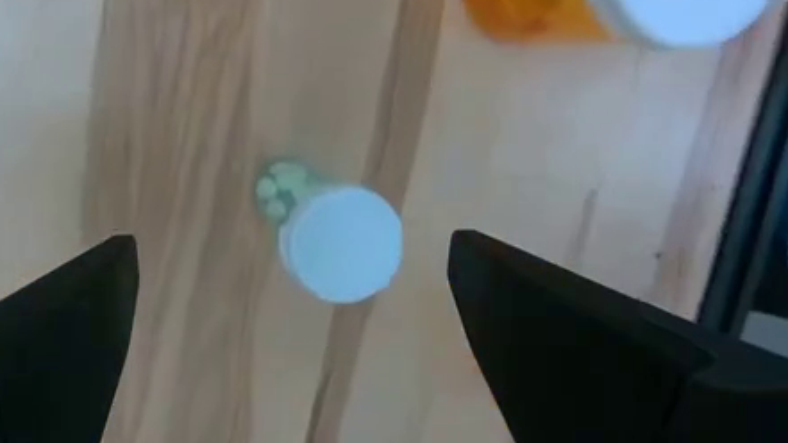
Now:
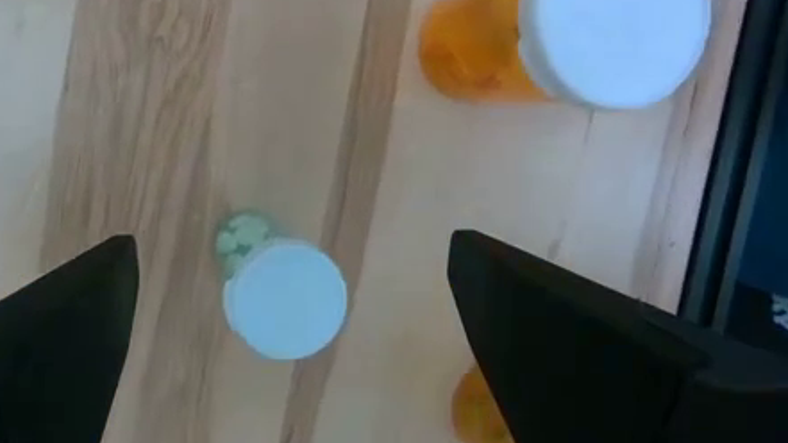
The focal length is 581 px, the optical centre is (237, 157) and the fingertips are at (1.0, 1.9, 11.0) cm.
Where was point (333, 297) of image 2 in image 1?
[389, 236]
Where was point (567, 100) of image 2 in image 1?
[631, 38]
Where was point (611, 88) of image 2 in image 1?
[680, 25]
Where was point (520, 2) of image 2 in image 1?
out of view
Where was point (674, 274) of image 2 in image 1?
[715, 219]
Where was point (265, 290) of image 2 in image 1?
[327, 232]
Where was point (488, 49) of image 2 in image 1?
out of view
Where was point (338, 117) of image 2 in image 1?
[380, 60]
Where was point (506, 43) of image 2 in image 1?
out of view
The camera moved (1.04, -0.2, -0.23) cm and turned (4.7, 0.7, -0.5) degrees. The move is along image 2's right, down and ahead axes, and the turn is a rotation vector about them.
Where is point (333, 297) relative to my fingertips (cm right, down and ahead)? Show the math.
Same point in image 1: (389, 236)
Lens distortion: small
Without the rotation = (389, 236) rotated by (-4.7, -0.7, 0.5) degrees = (383, 286)
Shift in x = 383 − 333 = 50 px
Pixels from centre = 383 − 237 = 146 px
Depth = (focal length × move right − pixels from centre × move ahead) ÷ shift = (581 × 1.04 − 146 × (-0.23)) ÷ 50 = (604.24 − (-33.58)) ÷ 50 = 637.82 ÷ 50 = 12.8 cm
Right of the camera = (x − centre x) × depth ÷ focal length = (333 − 237) × 12.8 ÷ 581 = 2.1 cm
Down from the camera = (y − centre y) × depth ÷ focal length = (297 − 157) × 12.8 ÷ 581 = 3.1 cm
From the fingertips = (right, down, depth) − fingertips = (2.1, 3.1, 12.8) − (1.0, 1.9, 11.0) = (1.1, 1.2, 1.8) cm
Would the fingertips close on that exact spot? maybe
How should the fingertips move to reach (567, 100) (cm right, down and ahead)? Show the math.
Same point in image 1: (631, 38)
Lens distortion: small
Without the rotation = (631, 38) rotated by (-4.7, -0.7, 0.5) degrees = (617, 91)
Shift in x = 617 − 567 = 50 px
Pixels from centre = 617 − 237 = 380 px
Depth = (focal length × move right − pixels from centre × move ahead) ÷ shift = (581 × 1.04 − 380 × (-0.23)) ÷ 50 = (604.24 − (-87.4)) ÷ 50 = 691.64 ÷ 50 = 13.8 cm
Right of the camera = (x − centre x) × depth ÷ focal length = (567 − 237) × 13.8 ÷ 581 = 7.8 cm
Down from the camera = (y − centre y) × depth ÷ focal length = (100 − 157) × 13.8 ÷ 581 = -1.4 cm
From the fingertips = (right, down, depth) − fingertips = (7.8, -1.4, 13.8) − (1.0, 1.9, 11.0) = (6.8, -3.3, 2.8) cm
Would the fingertips close on that exact spot? no
